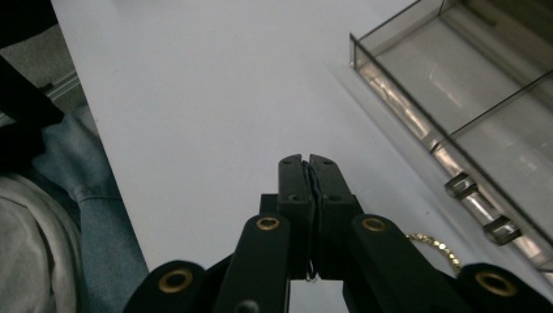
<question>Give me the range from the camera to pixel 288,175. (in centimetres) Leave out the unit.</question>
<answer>9.1</answer>
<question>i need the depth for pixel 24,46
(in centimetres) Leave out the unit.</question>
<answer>133.3</answer>
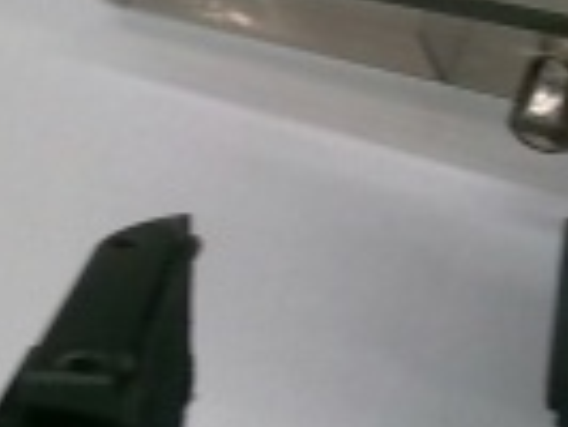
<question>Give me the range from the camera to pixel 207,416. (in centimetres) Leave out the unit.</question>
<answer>15.9</answer>
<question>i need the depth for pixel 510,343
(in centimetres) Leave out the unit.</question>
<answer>14.3</answer>
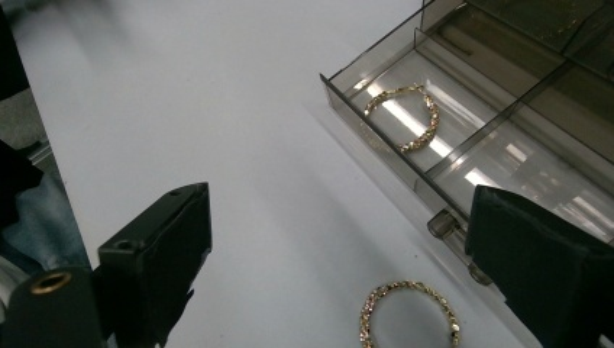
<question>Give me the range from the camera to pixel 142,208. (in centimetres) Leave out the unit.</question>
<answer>20.5</answer>
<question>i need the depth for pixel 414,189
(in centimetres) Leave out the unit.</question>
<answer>16.2</answer>
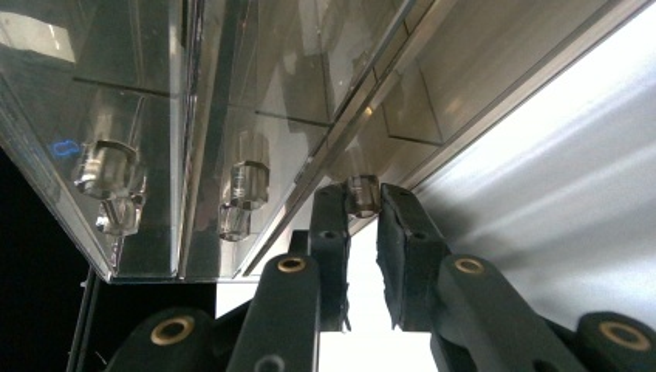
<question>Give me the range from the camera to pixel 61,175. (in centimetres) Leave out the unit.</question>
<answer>7.5</answer>
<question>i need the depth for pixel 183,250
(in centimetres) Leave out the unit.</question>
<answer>13.8</answer>
